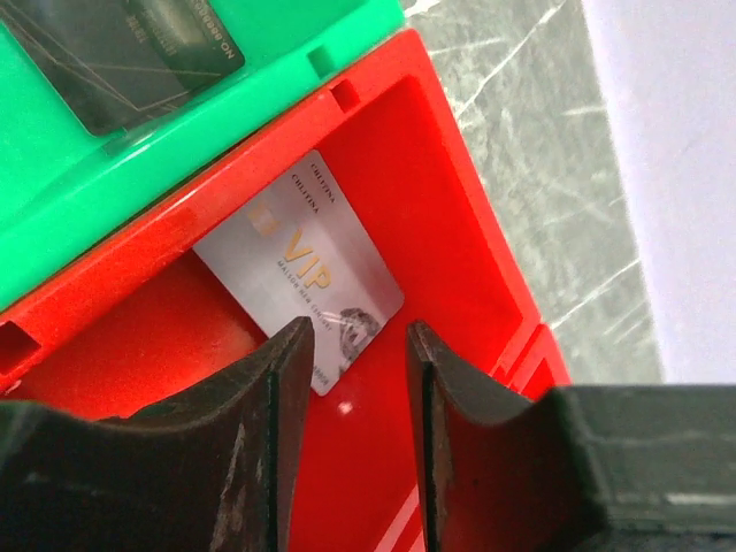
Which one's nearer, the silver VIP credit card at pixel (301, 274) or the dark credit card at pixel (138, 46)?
The dark credit card.
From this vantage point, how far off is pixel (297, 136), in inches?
4.2 inches.
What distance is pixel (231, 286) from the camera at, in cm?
16.8 centimeters.
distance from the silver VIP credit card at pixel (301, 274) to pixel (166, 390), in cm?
6.7 centimeters.
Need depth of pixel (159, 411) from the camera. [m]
0.074 meters.
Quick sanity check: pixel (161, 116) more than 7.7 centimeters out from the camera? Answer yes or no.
Yes.
